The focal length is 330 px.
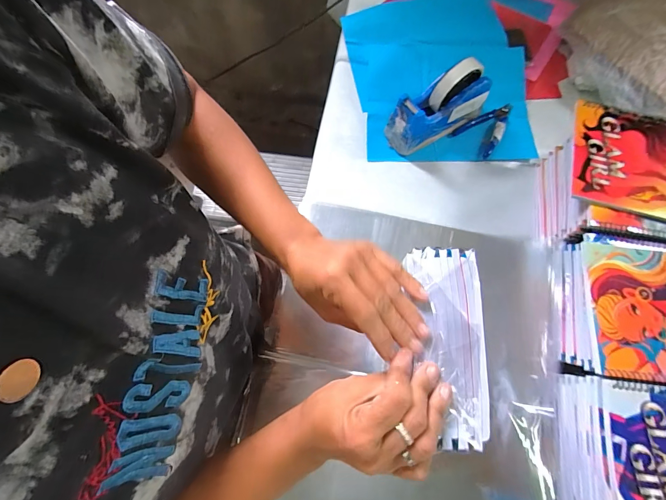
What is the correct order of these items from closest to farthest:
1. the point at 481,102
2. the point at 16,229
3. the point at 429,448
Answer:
the point at 16,229 < the point at 429,448 < the point at 481,102

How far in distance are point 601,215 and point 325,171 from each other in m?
0.376

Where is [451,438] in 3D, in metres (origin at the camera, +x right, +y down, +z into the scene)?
(0.087, 0.139, 0.242)

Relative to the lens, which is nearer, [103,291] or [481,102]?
[103,291]

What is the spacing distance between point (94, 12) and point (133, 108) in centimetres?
5.2

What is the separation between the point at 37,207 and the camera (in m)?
0.145

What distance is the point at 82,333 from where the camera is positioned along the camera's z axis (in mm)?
161

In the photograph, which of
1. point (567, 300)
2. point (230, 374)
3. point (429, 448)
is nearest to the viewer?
point (429, 448)

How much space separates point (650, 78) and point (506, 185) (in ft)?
0.926

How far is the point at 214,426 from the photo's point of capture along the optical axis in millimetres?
291

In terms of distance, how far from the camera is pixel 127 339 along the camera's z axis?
179 millimetres

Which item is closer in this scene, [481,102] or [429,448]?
[429,448]

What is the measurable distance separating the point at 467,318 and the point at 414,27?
576 mm

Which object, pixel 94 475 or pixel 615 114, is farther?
pixel 615 114

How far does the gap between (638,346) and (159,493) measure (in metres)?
0.466

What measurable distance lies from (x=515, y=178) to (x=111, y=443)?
59.0 centimetres

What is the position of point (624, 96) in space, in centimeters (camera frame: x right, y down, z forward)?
(47.1, -24.7, 53.3)

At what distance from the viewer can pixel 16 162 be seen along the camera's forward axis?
5.37 inches

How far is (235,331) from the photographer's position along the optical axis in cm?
30.0

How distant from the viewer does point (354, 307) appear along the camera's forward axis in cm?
24.2

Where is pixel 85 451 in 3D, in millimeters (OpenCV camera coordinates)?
(-125, 102, 167)

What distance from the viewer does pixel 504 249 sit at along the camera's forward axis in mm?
502

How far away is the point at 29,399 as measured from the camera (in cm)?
14.7
